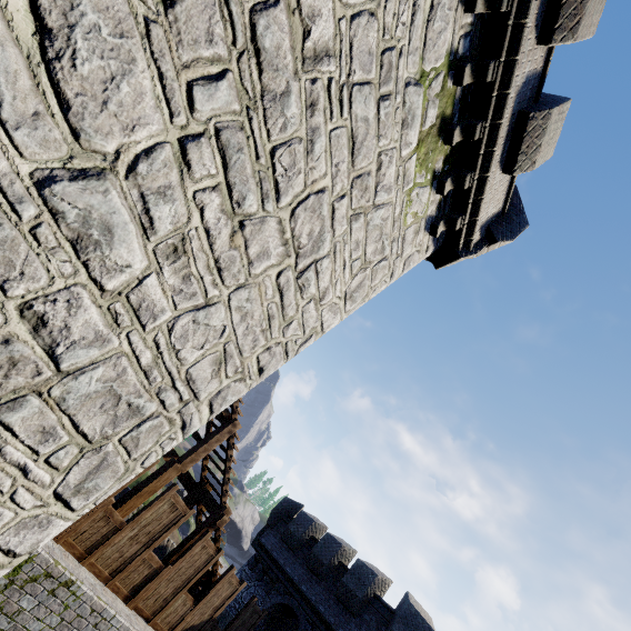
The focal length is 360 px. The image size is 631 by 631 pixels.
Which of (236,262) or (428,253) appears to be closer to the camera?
(236,262)

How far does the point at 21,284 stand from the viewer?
3.09 m

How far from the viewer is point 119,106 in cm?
295

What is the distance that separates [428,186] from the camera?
7.05m

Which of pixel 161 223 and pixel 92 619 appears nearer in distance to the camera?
pixel 161 223

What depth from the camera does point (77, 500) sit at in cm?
456

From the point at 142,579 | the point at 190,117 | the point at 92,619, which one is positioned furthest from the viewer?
the point at 142,579

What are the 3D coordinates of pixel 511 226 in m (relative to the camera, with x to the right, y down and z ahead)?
(5.45, -2.50, 9.58)

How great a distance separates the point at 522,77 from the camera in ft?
22.2

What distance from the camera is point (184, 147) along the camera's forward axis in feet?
11.4

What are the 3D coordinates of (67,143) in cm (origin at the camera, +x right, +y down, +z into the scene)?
(-197, -137, 284)

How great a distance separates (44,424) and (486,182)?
8707 millimetres

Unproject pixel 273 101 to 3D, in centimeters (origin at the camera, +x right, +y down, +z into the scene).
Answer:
(-46, -239, 388)

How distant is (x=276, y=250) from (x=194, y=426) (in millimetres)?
2893

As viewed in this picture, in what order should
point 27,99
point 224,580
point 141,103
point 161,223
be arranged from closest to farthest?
1. point 27,99
2. point 141,103
3. point 161,223
4. point 224,580

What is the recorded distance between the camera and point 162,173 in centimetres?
344

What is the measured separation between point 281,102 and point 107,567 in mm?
10144

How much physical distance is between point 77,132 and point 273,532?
2394cm

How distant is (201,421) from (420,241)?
577 cm

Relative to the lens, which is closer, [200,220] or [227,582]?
[200,220]

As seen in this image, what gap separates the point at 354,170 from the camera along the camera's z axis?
17.4ft

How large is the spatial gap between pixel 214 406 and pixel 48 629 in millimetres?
6040

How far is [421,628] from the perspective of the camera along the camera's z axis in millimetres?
14553
